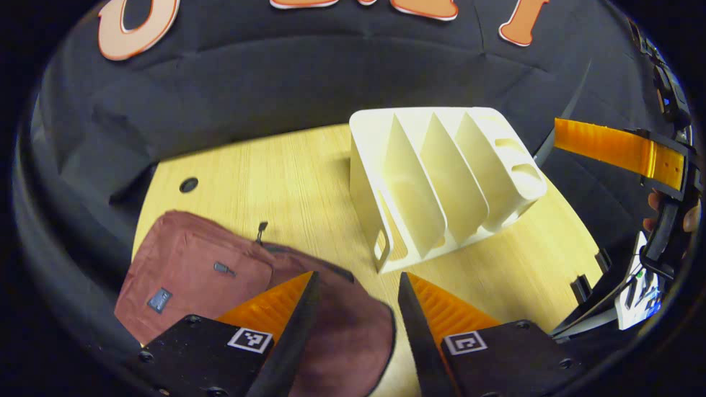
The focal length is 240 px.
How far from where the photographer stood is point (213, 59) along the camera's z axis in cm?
29.9

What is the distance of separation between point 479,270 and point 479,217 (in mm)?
136

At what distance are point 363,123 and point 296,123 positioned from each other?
256 mm

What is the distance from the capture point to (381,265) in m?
0.339

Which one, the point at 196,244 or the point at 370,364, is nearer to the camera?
the point at 370,364

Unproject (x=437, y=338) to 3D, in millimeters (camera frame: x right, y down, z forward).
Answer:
(33, 64, 72)

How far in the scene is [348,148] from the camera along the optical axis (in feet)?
1.855

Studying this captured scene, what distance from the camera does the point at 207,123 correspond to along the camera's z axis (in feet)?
1.479

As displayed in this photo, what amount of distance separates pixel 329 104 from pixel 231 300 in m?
0.508

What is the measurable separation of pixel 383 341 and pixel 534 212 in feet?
1.630

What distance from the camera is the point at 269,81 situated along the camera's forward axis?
0.397m

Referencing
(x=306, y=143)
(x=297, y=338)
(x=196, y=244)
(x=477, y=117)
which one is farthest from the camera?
(x=306, y=143)

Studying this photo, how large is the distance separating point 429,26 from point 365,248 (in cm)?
52.5

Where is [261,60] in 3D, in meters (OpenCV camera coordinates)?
(-0.177, -0.296, 0.341)

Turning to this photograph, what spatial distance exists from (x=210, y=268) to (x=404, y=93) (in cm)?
60.1

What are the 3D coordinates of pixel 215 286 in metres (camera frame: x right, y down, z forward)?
(-0.212, 0.157, 0.289)

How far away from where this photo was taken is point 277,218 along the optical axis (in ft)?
1.423

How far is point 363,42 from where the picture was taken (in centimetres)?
35.0

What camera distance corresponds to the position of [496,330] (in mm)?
64

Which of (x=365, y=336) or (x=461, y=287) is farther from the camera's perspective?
(x=461, y=287)

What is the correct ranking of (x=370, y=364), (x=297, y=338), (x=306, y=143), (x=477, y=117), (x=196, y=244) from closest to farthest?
1. (x=297, y=338)
2. (x=370, y=364)
3. (x=196, y=244)
4. (x=477, y=117)
5. (x=306, y=143)

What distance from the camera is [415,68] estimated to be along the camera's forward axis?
1.444ft

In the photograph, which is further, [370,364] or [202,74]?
[202,74]
